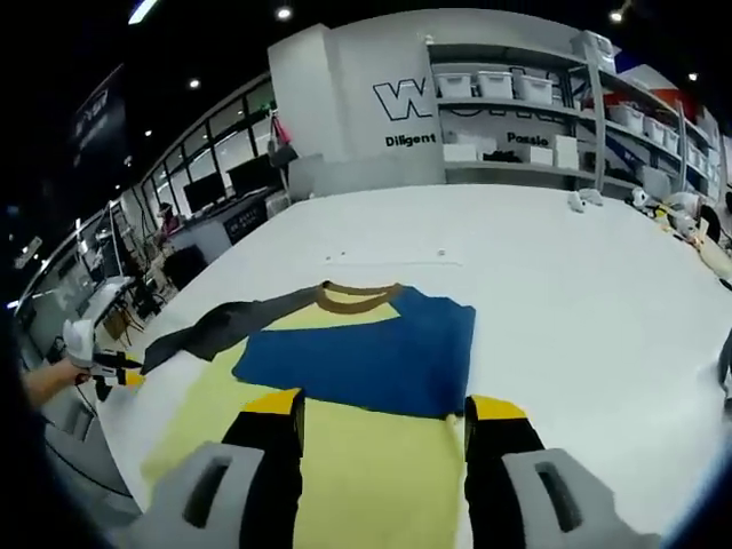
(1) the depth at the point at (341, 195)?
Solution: Approximately 1.03 metres.
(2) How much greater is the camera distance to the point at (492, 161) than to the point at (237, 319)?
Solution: 1.23 metres farther.
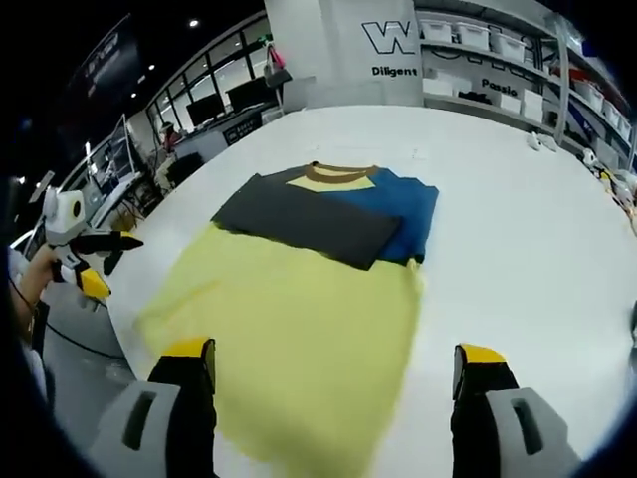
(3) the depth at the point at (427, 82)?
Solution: Approximately 1.24 metres.
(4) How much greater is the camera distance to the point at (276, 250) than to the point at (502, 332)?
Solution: 0.12 metres farther.
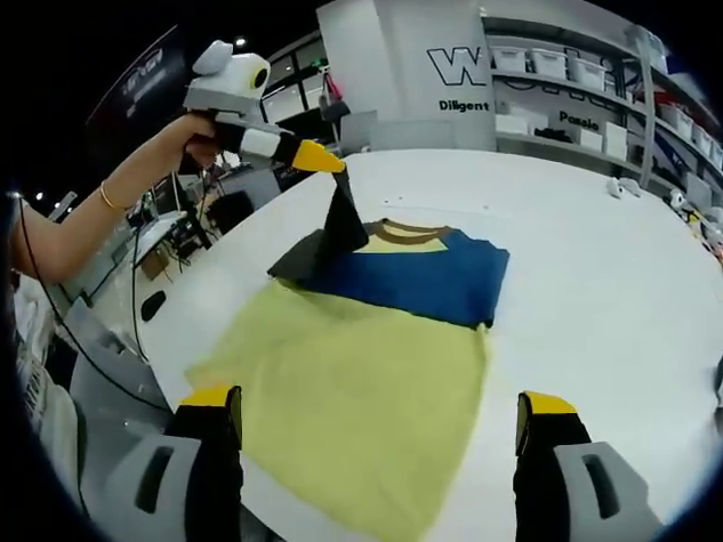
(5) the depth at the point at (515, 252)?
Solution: Approximately 0.32 metres.
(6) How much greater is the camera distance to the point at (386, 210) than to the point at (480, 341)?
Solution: 0.29 metres farther.
